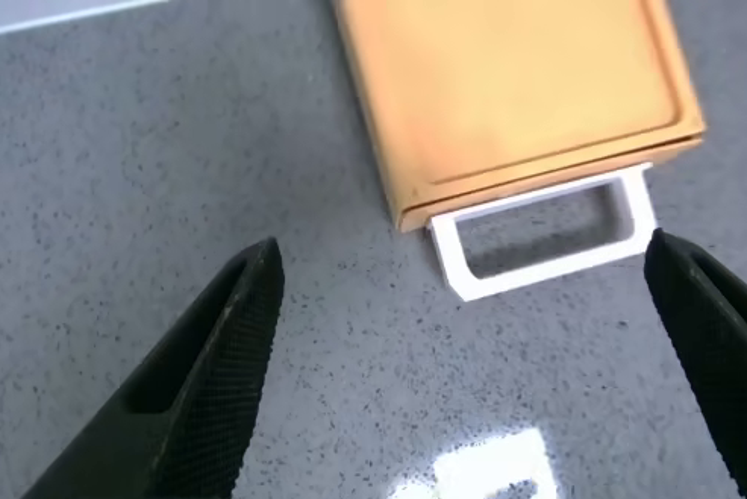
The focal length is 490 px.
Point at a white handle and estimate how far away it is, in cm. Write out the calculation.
Location: (628, 188)
Edges: (441, 261), (652, 206)
Apparent span = sqrt((652 - 441)**2 + (261 - 206)**2) = 218 px
Real span ~ 14.7 cm
Distance from the camera = focal length * real span / apparent span = 490 * 14.7 / 218 = 33.0 cm
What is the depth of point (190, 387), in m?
0.075
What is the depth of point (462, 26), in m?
0.293
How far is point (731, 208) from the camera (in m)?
0.377
